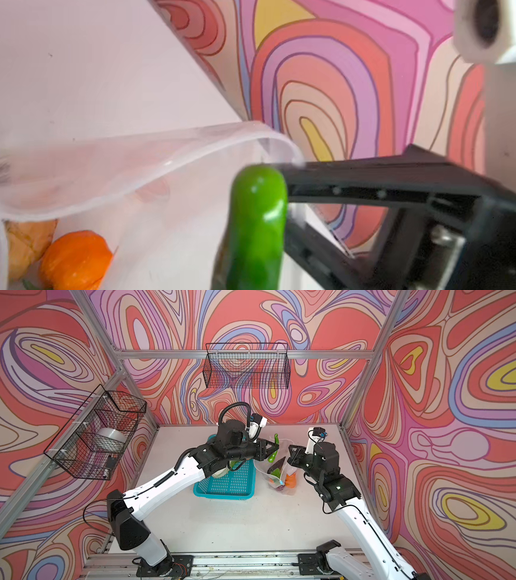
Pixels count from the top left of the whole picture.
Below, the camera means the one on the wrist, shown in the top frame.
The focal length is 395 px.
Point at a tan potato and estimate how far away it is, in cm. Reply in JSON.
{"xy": [26, 244], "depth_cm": 33.3}
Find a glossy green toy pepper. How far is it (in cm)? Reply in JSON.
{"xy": [251, 250], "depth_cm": 7.9}
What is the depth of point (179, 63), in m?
0.624
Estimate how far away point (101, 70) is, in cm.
52.9
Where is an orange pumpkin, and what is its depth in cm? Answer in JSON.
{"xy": [75, 262], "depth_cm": 32.8}
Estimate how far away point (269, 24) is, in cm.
62.3
